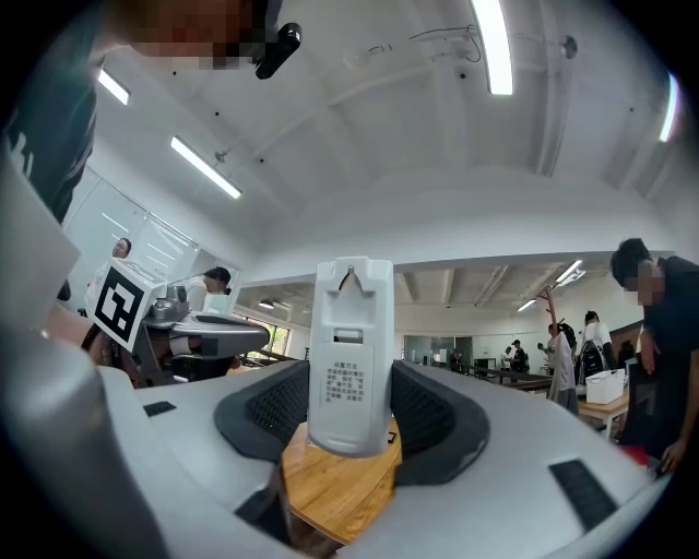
Say which is nearer to the lens: the point at (375, 222) or the remote control @ (351, 359).
=> The remote control @ (351, 359).
Relative to the camera, is the point at (466, 170) nearer than the point at (409, 169)?
=> Yes.
Estimate the camera's range to the point at (440, 273). Answer in feet.
=> 15.5 ft.
is the point at (496, 206) more distant from the lens than the point at (453, 302)
=> No.
Quick one: depth of the point at (359, 265)? Answer in feet.
=> 0.3 ft.
